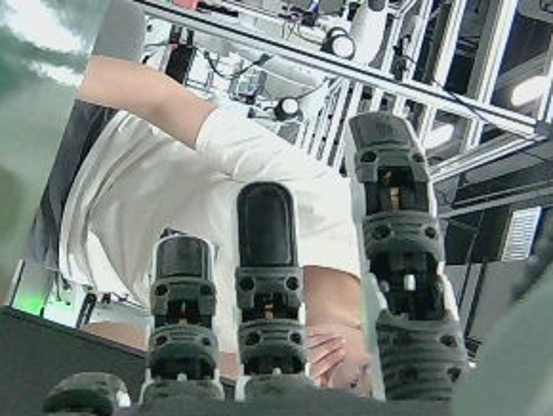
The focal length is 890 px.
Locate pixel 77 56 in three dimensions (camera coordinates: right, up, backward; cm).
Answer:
(-4.9, 3.7, -21.2)

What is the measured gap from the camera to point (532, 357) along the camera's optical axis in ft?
0.280

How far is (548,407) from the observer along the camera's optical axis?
3.28 inches

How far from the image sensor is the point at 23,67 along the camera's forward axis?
0.163 m

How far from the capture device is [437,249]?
20.2cm

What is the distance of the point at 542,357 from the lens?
84mm

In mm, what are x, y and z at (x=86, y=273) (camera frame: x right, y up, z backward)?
(-308, -107, -1424)

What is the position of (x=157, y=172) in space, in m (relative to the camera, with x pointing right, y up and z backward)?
(-0.186, 0.055, -1.370)

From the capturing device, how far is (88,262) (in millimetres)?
1411

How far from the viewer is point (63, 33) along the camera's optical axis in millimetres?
188

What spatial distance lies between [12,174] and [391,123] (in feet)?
0.323

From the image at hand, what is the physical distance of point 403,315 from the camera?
0.196m

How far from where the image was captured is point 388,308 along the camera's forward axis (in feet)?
0.650

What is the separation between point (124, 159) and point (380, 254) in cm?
121.3
